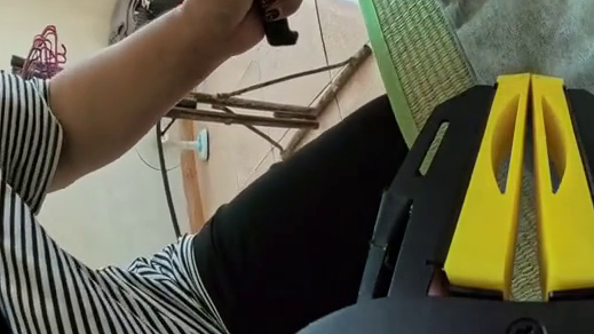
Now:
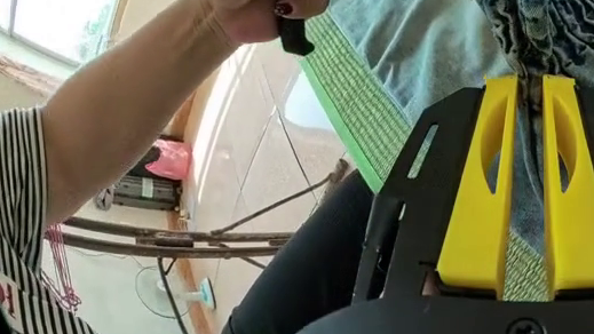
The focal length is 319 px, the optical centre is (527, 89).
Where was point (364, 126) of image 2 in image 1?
[409, 51]
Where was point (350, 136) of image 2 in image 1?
[388, 58]
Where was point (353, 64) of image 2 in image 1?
out of view
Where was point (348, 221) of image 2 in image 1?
[366, 160]
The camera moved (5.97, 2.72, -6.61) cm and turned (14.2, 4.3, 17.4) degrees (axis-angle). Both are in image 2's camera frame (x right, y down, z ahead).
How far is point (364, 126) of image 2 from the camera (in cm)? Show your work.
In image 1: (409, 51)
Lens distortion: too large to triangulate
Estimated depth ≈ 32.8 cm
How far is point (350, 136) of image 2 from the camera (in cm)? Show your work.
In image 1: (388, 58)
Lens distortion: too large to triangulate
Estimated depth ≈ 33.1 cm
